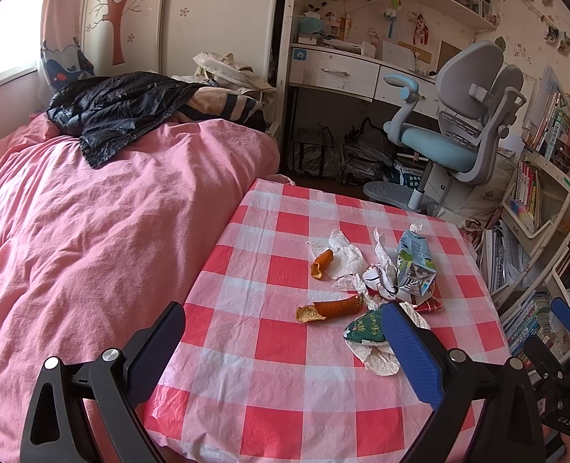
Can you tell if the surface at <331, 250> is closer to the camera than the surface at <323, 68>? Yes
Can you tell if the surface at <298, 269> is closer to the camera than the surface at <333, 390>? No
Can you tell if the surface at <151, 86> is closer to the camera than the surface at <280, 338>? No
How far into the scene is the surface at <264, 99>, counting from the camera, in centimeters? ~93.0 cm
